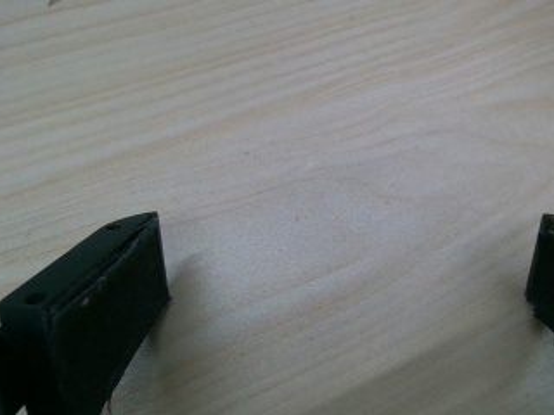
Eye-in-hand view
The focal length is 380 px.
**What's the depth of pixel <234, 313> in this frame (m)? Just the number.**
0.100

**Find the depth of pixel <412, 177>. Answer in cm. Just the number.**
11.3

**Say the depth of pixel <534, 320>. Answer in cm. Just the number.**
9.2

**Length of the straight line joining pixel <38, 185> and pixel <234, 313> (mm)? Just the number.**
74

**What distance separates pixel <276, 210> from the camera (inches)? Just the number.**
4.4

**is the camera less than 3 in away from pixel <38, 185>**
no

